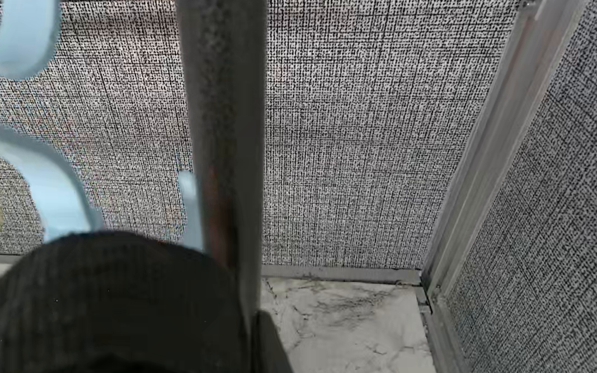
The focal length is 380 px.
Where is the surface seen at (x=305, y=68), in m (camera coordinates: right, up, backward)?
(0.007, 0.133, -0.441)

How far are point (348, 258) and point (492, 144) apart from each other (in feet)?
0.973

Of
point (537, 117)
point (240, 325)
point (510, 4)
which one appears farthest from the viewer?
point (537, 117)

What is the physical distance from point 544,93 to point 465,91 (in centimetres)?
7.8

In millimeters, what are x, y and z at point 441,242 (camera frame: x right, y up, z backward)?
(217, -75, -650)

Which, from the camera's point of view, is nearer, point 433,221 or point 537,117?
point 537,117

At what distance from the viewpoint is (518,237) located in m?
0.506

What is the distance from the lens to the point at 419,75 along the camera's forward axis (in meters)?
0.456

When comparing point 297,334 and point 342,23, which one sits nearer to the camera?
point 342,23

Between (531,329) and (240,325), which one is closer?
(240,325)

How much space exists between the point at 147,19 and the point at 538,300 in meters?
0.529

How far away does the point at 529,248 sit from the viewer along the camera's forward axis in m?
0.491

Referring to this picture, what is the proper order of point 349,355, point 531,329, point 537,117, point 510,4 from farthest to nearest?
point 349,355 > point 531,329 > point 537,117 > point 510,4

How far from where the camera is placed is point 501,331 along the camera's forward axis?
56.3 cm

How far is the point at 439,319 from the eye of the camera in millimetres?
659

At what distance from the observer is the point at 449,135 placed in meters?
0.523

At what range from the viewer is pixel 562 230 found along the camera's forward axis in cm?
44.2

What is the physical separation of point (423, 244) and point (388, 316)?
12.1 centimetres

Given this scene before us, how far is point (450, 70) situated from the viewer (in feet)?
1.488

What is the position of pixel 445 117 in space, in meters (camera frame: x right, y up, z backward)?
(0.181, 0.086, -0.501)

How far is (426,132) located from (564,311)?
8.61 inches

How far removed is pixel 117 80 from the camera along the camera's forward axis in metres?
0.438

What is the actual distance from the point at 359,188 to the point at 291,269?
190 millimetres
